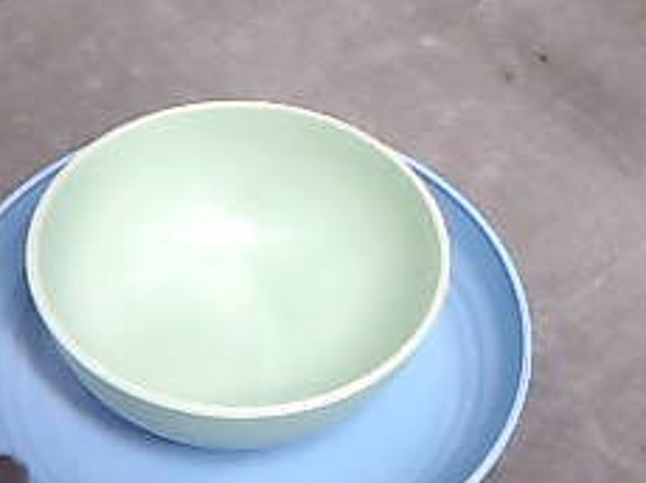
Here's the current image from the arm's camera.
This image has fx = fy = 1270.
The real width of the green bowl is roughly 0.141 m.
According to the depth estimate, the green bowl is 0.485 m from the camera.
